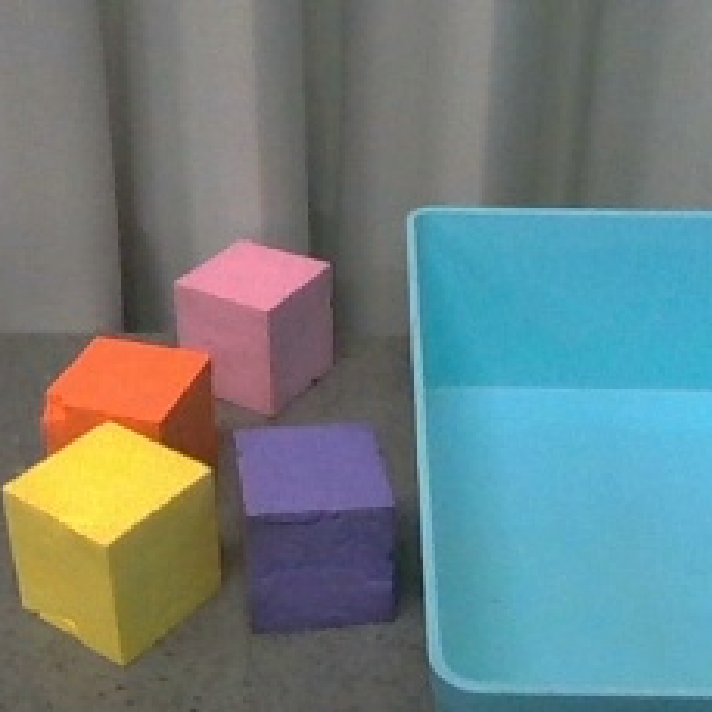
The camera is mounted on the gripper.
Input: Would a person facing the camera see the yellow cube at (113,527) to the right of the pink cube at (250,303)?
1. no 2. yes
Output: 2
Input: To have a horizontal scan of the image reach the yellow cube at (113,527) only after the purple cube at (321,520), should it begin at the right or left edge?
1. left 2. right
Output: 2
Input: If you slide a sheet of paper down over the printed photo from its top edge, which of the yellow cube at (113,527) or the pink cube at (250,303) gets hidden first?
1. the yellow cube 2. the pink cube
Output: 2
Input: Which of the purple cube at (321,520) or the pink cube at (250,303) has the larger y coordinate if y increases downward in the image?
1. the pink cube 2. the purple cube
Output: 2
